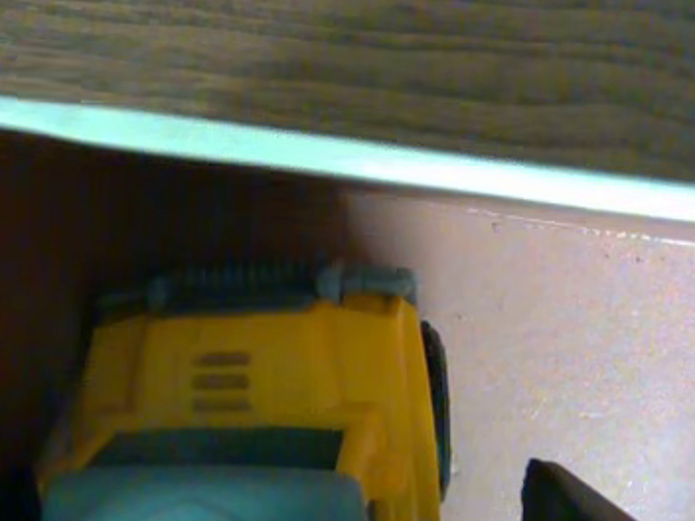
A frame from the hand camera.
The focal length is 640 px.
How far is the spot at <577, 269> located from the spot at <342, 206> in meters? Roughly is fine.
0.05 meters
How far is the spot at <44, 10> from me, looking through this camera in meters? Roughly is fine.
0.13 meters
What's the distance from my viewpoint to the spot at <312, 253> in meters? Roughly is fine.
0.13 meters
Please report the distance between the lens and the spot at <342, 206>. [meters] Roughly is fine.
0.13 meters
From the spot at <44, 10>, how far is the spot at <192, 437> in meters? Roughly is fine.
0.11 meters
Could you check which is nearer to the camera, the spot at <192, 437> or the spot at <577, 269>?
The spot at <192, 437>
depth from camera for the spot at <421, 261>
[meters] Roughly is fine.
0.13 meters
